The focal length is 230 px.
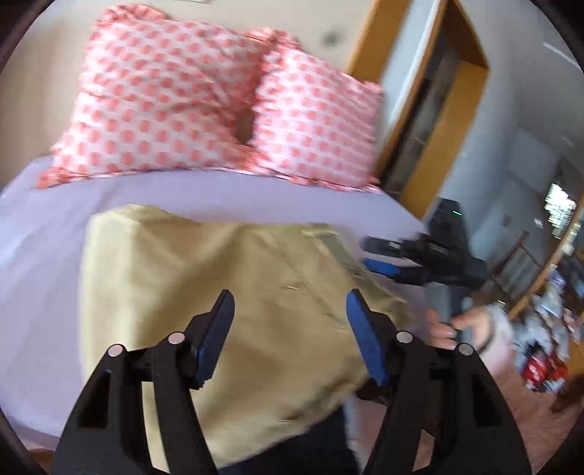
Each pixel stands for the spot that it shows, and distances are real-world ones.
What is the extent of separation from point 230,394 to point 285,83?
2.033ft

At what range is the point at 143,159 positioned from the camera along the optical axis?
13.21 inches

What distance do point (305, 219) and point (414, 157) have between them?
5.474ft

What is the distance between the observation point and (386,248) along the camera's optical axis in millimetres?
237

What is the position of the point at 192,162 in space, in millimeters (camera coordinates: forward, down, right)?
(404, -156, -201)

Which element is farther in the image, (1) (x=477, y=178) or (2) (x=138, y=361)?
(1) (x=477, y=178)

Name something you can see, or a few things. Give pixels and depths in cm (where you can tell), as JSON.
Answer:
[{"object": "khaki pants", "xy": [258, 286], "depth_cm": 24.6}, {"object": "lilac bed", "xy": [44, 234]}]

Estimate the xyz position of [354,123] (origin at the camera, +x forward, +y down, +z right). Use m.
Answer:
(0.558, -0.326, 0.177)

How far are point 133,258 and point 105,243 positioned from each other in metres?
0.052

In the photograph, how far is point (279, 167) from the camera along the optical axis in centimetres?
52.4

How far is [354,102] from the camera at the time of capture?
1.793ft

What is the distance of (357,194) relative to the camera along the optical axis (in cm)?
65.2

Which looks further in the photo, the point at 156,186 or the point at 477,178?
the point at 477,178

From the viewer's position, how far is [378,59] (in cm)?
58.0

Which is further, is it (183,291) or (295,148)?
(295,148)

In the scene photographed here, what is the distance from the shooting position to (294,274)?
0.280 metres

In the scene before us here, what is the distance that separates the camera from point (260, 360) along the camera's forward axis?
0.176 m

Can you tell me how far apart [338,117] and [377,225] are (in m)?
0.299
